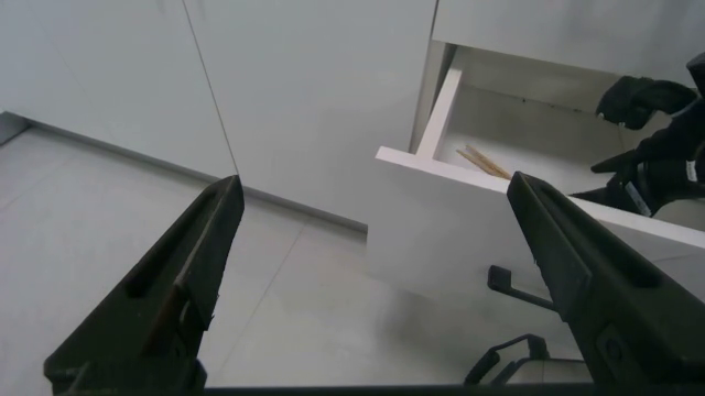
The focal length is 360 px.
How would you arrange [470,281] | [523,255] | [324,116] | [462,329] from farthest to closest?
[462,329]
[324,116]
[470,281]
[523,255]

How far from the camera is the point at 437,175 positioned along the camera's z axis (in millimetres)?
313

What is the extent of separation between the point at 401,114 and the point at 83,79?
73.5cm

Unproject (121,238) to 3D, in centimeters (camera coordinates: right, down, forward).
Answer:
(-57.0, 9.5, 91.2)

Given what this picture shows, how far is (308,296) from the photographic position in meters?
0.82

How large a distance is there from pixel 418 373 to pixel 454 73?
561mm

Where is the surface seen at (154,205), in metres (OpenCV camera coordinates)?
(-0.520, 0.012, 0.976)

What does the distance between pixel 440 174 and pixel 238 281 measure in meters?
0.66

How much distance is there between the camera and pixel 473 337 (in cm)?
75.8

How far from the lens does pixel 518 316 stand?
1.367 feet

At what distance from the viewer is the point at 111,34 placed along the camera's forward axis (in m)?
0.68

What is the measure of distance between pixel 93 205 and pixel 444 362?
3.190 ft

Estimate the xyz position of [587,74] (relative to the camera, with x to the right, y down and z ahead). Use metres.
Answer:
(0.414, -0.218, 0.613)

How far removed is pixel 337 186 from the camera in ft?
2.50

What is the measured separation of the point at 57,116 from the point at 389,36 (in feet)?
3.17

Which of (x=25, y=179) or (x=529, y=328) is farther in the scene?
(x=25, y=179)

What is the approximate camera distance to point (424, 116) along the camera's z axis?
0.57 m

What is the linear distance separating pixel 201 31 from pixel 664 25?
630 mm

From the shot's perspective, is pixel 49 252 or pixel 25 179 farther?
pixel 25 179

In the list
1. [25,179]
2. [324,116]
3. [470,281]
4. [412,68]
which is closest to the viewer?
[470,281]

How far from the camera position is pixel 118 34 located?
2.212 ft

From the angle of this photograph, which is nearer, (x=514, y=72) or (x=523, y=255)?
(x=523, y=255)

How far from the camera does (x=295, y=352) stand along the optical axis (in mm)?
740
